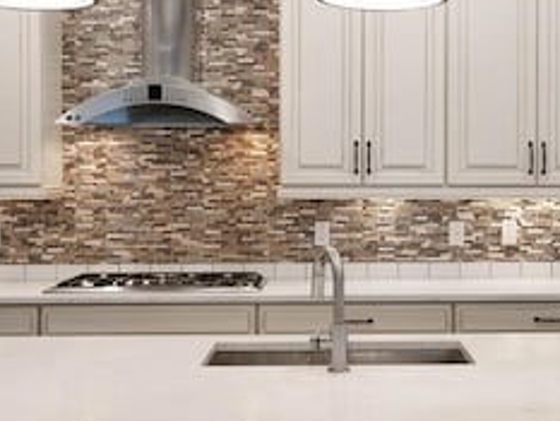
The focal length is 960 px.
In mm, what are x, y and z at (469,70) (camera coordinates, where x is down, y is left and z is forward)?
(-623, -850, 4192)

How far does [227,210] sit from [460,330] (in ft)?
4.15

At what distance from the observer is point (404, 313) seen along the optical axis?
405 cm

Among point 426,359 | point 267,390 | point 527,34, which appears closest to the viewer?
point 267,390

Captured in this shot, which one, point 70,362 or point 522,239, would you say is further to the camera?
point 522,239

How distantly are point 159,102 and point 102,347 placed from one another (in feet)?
4.43

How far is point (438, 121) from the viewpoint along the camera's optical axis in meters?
4.21

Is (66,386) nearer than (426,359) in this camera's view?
Yes

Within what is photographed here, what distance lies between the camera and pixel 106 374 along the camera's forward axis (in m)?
2.50

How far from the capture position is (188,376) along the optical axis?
245 centimetres

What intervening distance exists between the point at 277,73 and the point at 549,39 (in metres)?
1.28

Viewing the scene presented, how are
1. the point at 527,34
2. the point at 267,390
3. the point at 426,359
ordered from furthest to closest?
the point at 527,34 > the point at 426,359 > the point at 267,390

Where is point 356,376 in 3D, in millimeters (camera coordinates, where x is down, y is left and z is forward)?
(421, -200, 2457)

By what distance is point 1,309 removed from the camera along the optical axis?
411 centimetres

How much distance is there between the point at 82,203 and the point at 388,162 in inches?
58.3

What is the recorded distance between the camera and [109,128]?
460cm

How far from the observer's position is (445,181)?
4.22 m

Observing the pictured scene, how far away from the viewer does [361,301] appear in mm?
4049

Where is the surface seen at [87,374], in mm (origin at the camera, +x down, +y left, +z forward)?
(411, 481, 2500)

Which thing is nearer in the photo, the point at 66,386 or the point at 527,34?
the point at 66,386

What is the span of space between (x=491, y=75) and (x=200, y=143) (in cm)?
141

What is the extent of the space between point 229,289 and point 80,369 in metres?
1.59

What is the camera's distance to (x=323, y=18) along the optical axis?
420 cm
